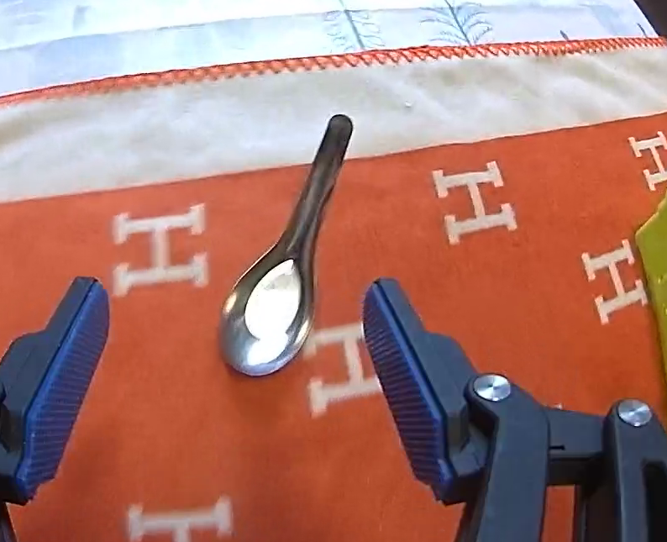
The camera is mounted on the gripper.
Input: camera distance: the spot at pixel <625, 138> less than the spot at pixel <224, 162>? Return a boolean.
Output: false
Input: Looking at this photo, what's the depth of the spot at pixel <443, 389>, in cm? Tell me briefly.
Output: Roughly 8.9 centimeters from the viewpoint.
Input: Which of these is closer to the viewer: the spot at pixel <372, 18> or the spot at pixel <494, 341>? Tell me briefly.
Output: The closer one is the spot at pixel <494, 341>.
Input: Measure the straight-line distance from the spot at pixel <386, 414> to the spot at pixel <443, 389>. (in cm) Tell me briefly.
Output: My estimate is 16.2 centimeters.
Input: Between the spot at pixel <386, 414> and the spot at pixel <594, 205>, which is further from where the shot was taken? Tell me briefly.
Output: The spot at pixel <594, 205>, it's more distant.
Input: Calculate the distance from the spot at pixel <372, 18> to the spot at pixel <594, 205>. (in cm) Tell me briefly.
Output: They're about 19.8 centimeters apart.
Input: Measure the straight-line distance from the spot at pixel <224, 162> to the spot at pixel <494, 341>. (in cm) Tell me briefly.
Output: Straight line: 17.4 centimeters.
